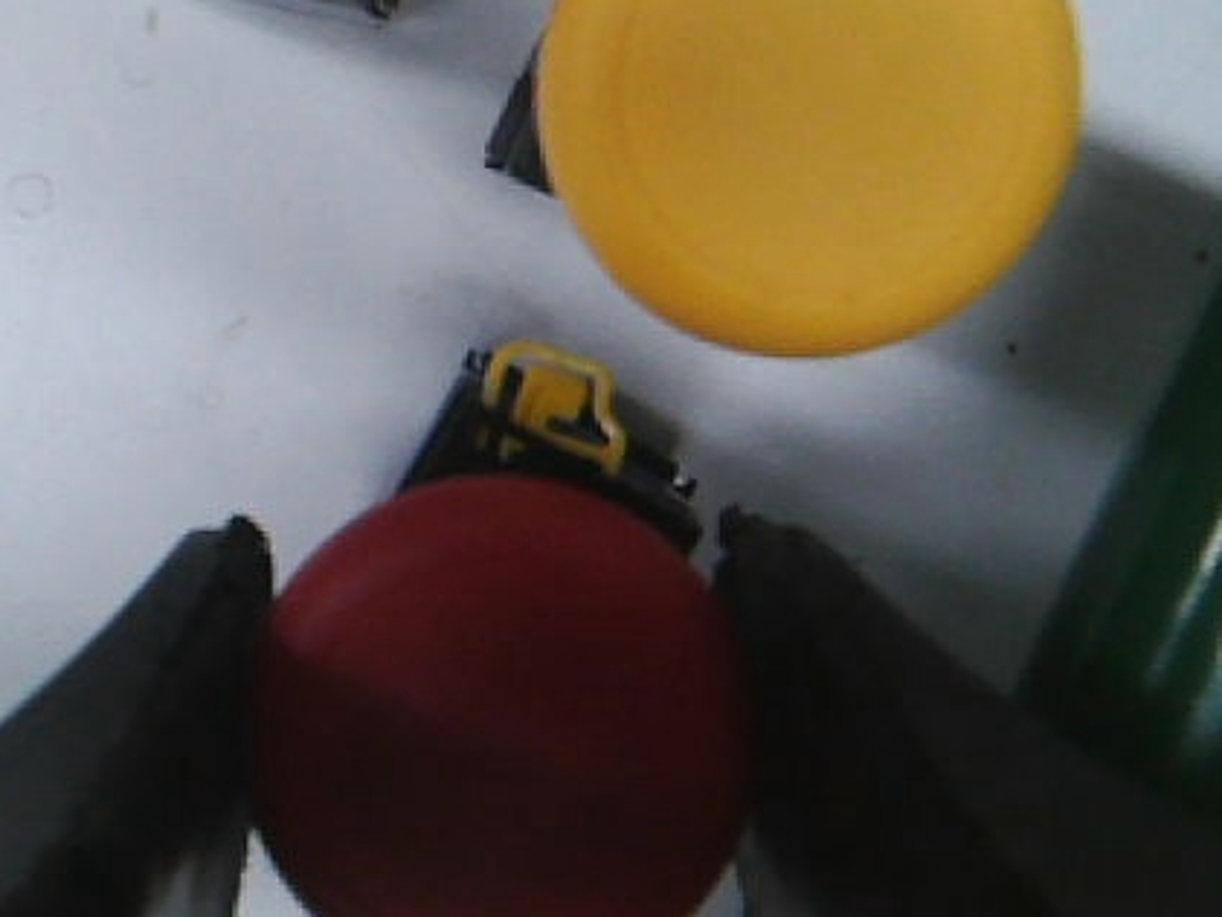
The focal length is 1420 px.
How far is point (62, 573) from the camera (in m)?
0.179
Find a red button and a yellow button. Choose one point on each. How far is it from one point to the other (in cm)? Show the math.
Red button: at (500, 761), depth ≈ 10.7 cm
Yellow button: at (811, 65), depth ≈ 9.9 cm
Gap across the image ≈ 5.5 cm
Depth gap = 10.7 − 9.9 = 0.8 cm
Distance = √(gap across the image² + depth gap²) = √(5.5² + 0.8²) = 5.6 cm
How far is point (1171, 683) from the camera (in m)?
0.111
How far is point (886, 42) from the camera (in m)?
0.099
